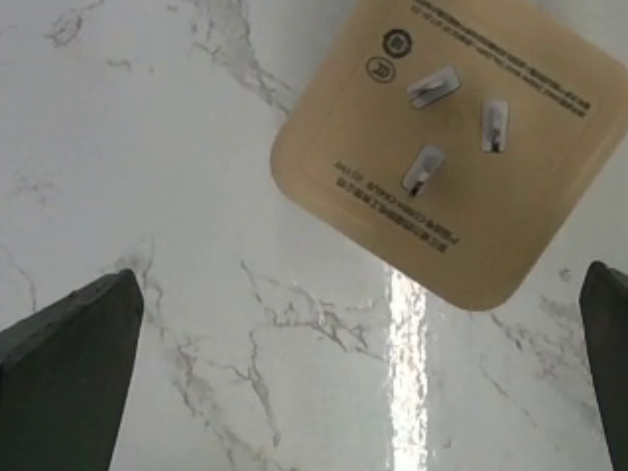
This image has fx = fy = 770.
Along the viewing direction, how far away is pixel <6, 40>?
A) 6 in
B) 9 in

B

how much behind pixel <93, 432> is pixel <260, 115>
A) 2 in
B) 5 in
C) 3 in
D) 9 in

C

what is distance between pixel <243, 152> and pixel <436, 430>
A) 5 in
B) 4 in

B

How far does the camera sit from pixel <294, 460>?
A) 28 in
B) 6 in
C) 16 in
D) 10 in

D

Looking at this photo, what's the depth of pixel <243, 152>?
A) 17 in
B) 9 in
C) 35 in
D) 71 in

B

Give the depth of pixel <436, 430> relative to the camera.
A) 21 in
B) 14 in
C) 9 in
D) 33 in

C

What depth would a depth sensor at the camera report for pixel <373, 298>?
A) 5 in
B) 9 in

B

